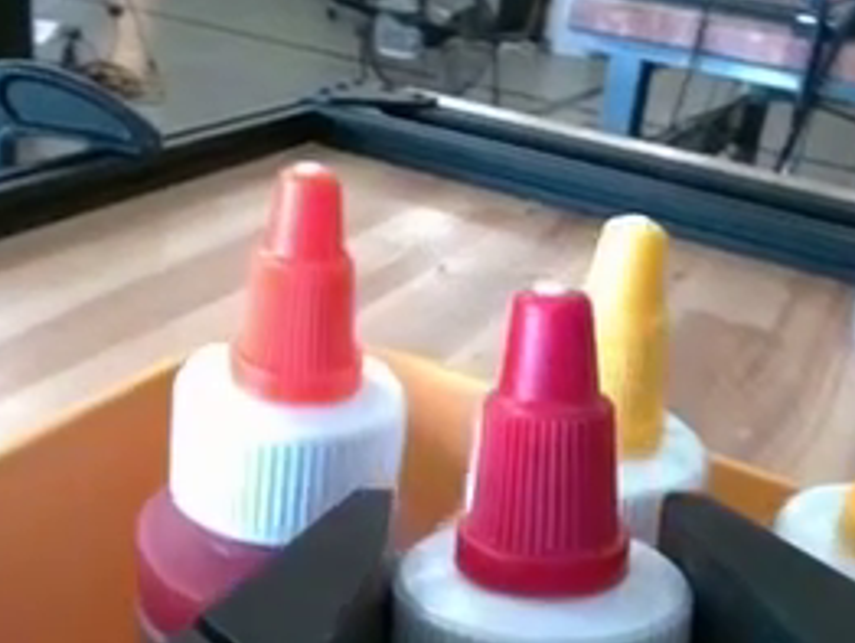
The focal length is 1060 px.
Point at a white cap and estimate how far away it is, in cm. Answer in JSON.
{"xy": [269, 458], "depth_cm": 11.2}
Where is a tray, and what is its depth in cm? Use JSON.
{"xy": [1, 546], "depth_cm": 13.7}
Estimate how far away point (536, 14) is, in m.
5.058
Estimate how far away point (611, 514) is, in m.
0.090
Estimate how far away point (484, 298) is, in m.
0.432
